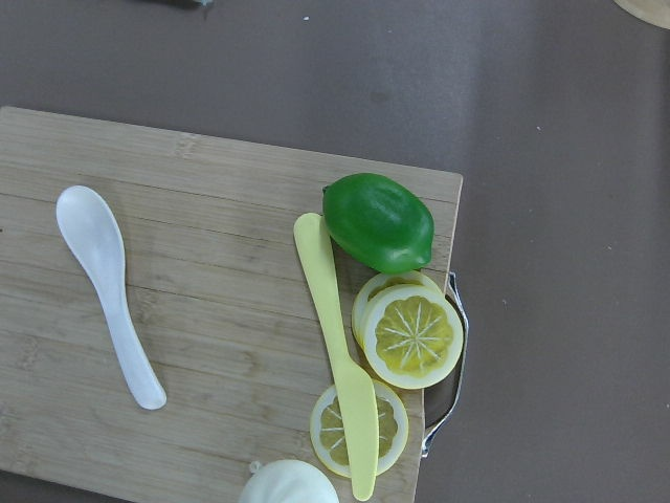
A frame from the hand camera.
| estimated depth of the point at 269,352 | 30.5 centimetres |
| lens-to-point at 655,145 distance | 31.9 centimetres |
| depth reading for the point at 647,147 | 31.9 centimetres |
